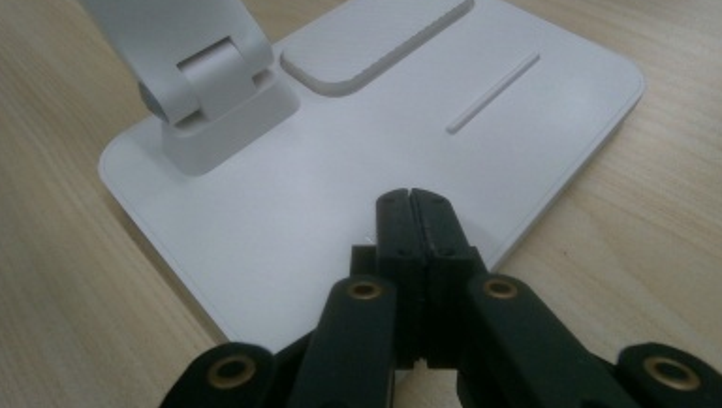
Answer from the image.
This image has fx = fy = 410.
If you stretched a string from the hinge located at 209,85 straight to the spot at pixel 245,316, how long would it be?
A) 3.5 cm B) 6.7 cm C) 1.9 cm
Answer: B) 6.7 cm
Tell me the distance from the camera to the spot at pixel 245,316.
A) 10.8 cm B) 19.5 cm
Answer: A) 10.8 cm
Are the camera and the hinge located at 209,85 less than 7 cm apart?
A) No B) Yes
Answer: A) No
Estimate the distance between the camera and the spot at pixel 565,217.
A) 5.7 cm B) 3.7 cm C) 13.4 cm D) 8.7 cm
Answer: C) 13.4 cm
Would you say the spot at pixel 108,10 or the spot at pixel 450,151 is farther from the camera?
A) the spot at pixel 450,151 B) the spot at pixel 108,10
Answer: A) the spot at pixel 450,151
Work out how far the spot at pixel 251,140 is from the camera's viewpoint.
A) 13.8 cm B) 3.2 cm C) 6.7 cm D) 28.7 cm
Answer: A) 13.8 cm
